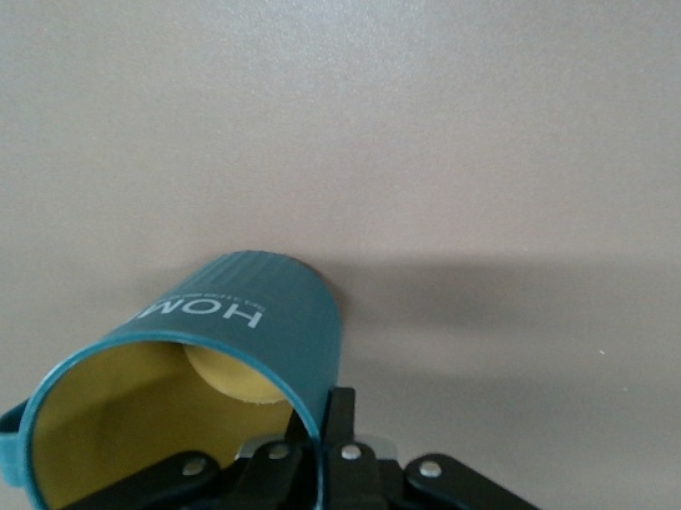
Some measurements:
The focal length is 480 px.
Estimate the distance from the camera to the surface at (664, 422). (in millimeters) Number only.
214
Where in the image can you see a mug?
(195, 378)
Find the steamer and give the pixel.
Not in this picture
camera to the surface at (509, 233) distance pls
(in millimeters) Number only.
206
